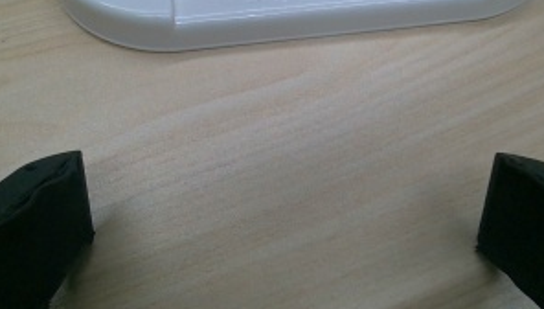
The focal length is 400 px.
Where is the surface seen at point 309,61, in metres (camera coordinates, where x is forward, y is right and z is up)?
(0.120, 0.011, 0.028)

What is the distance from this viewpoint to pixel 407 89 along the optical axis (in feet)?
0.386

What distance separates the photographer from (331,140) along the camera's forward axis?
4.30 inches

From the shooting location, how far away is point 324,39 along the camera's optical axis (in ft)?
0.404

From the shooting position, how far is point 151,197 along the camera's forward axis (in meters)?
0.100

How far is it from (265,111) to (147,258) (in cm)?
5.0

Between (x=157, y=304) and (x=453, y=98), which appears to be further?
(x=453, y=98)

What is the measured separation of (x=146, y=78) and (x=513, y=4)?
116 mm

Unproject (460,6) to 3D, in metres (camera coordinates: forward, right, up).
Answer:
(0.123, 0.057, 0.045)

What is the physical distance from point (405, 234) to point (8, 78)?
119 mm

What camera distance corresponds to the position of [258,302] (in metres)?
0.091

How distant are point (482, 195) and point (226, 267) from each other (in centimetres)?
6.7

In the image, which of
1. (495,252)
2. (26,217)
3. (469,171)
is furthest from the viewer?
(469,171)

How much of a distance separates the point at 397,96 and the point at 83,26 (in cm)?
9.7

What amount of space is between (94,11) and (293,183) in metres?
0.075

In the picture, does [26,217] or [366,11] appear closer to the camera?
[26,217]

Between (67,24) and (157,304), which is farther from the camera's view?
(67,24)

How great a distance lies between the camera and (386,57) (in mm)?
122

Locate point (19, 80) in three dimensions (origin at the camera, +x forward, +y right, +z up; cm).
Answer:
(11.2, -7.5, 2.2)

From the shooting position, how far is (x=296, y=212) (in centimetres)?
10.0

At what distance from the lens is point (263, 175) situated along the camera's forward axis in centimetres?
10.4

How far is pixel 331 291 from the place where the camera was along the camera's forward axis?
9.3 centimetres

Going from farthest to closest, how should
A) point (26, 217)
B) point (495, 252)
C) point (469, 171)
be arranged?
point (469, 171) > point (495, 252) > point (26, 217)
